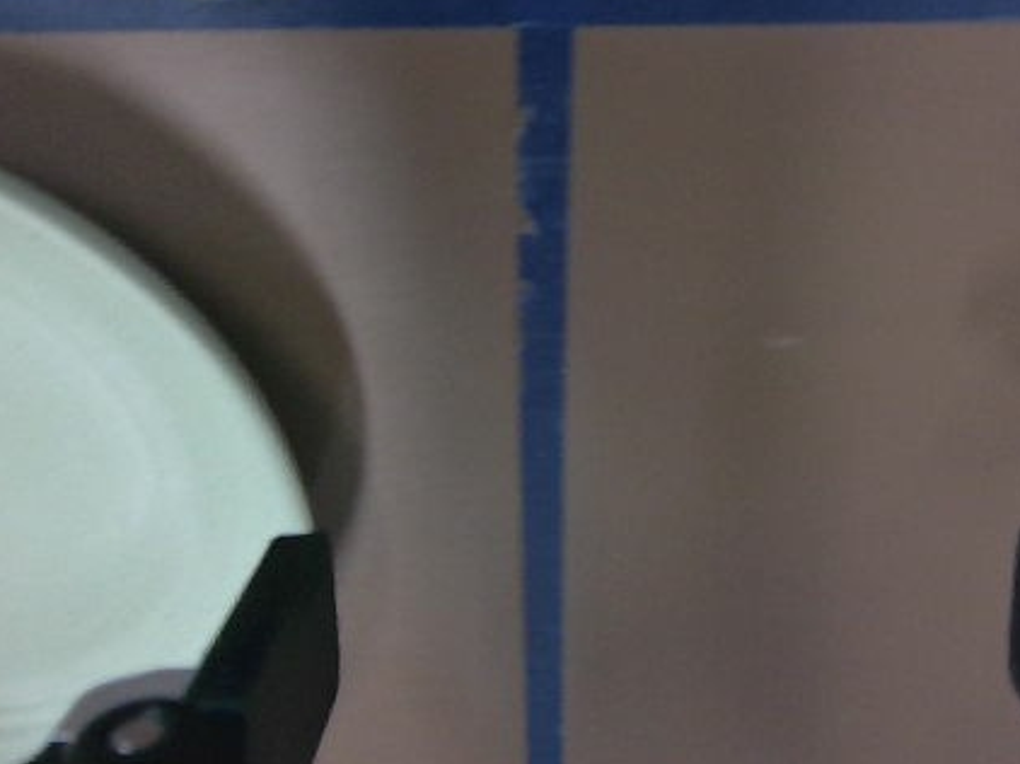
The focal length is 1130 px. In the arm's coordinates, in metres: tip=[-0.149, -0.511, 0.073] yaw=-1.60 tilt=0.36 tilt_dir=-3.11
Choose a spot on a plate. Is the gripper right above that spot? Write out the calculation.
Plate: at (47, 477)
Spot straight below the gripper: (644, 276)
Offset right in the picture ≈ -0.127 m
Offset up in the picture ≈ -0.043 m
Picture right, in the arm's axes = (cos(yaw), sin(yaw)) = (cos(-1.60), sin(-1.60)) = (-0.029, -1.000)
Picture up, in the arm's axes = (-sin(yaw), cos(yaw)) = (1.000, -0.029)
Move = offset right * picture right + offset up * picture up = -0.127 * (-0.029, -1.000) + (-0.043) * (1.000, -0.029) = (-0.039, 0.128) m
New position = tip + move = (-0.149, -0.511) + (-0.039, 0.128) = (-0.188, -0.383) m
Distance to move = sqrt((-0.039)^2 + 0.128^2) = 0.134 m
Lined up (within 0.02 m)? 0.134 >= 0.02, so no
